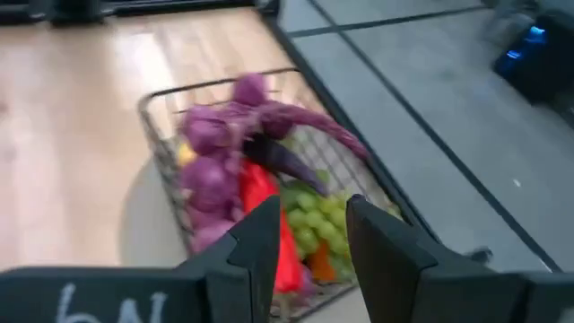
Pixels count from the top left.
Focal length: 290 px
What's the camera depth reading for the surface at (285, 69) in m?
0.59 metres.
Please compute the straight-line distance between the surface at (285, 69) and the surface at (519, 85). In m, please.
That's roughly 2.74 metres.
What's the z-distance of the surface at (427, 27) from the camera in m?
Its depth is about 2.65 metres.
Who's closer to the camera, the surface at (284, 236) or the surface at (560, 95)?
Looks like the surface at (284, 236).
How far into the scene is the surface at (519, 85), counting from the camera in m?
It's roughly 2.43 metres from the lens.
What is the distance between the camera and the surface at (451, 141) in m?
It's roughly 1.82 metres from the lens.
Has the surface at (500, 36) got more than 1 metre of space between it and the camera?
Yep
